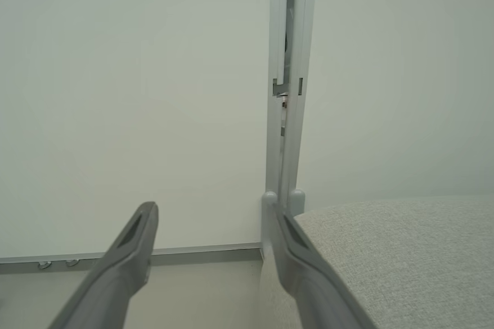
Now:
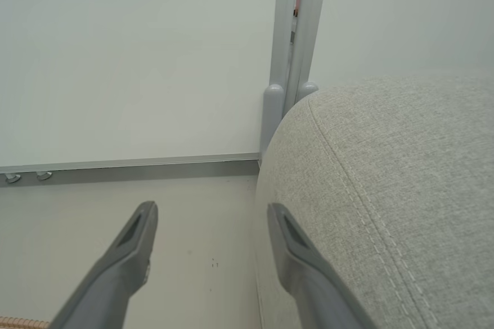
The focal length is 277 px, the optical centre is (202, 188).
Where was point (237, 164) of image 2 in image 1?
[242, 252]
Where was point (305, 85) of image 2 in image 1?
[294, 191]
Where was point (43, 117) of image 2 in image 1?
[81, 216]
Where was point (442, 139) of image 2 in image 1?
[368, 270]
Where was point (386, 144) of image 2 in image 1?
[336, 271]
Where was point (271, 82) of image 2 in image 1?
[267, 190]
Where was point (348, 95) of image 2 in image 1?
[316, 226]
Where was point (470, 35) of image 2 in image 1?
[418, 151]
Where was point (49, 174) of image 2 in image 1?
[77, 260]
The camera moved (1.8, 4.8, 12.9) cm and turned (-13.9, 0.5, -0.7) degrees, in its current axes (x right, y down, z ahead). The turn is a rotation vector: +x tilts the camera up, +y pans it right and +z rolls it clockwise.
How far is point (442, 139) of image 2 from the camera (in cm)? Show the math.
Match in image 1: (368, 270)
Lens distortion: too large to triangulate
Estimated depth ≈ 17.0 cm
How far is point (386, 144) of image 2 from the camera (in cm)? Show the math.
Match in image 1: (336, 271)
Lens distortion: small
Without the rotation = (336, 271) rotated by (13.9, -0.5, 0.7) degrees = (327, 203)
Disparity in x = 327 − 386 = -59 px
Pixels from centre = 327 − 202 = 125 px
Depth = (focal length × move right − pixels from centre × move ahead) ÷ disparity = (277 × 1.8 − 125 × 12.9) ÷ (-59) = (498.6 − 1612.5) ÷ (-59) = -1113.9 ÷ (-59) = 18.9 cm
